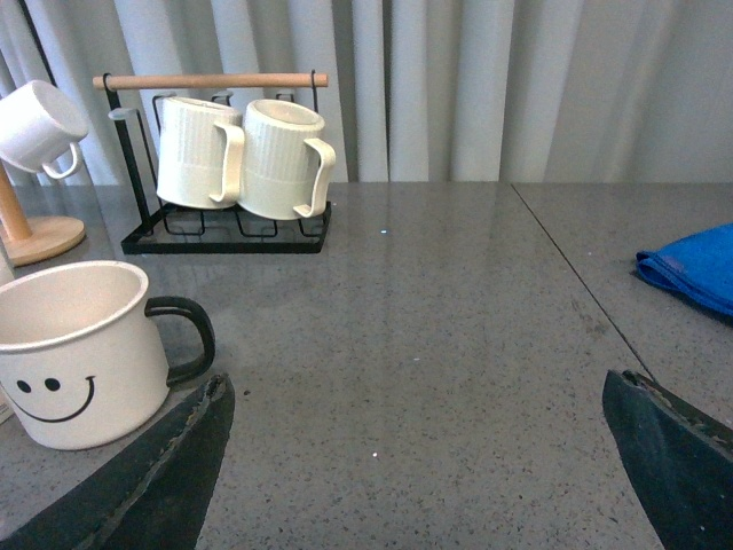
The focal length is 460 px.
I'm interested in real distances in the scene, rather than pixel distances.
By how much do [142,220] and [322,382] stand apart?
0.358m

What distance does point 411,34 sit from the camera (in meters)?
0.610

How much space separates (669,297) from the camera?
1.390 feet

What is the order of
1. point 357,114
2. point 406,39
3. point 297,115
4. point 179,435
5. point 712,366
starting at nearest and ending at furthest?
point 179,435, point 712,366, point 297,115, point 406,39, point 357,114

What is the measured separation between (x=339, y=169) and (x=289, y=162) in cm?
29.4

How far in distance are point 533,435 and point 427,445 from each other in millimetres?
67

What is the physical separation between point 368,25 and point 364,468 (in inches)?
22.17

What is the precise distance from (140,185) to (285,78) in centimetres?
21.8

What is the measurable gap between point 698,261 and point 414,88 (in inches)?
16.41

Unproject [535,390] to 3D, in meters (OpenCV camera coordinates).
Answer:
(0.118, 0.077, 0.319)

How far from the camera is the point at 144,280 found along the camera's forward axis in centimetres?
28.3

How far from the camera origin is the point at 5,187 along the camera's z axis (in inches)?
19.46

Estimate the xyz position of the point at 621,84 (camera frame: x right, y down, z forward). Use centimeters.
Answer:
(37.8, -29.2, 67.3)

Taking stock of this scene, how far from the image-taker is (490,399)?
0.312 m

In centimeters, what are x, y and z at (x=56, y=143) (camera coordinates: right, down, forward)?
(-32.0, -14.1, 46.5)

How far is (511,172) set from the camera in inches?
28.72

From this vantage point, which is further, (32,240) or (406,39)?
(406,39)

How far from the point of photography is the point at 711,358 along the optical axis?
1.142 ft

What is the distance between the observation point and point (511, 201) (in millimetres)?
644

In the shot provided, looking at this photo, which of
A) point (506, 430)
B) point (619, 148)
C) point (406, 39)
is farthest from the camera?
point (619, 148)

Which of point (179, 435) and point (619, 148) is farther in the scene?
point (619, 148)

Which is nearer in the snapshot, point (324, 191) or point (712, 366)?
point (712, 366)

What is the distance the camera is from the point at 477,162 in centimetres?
71.0
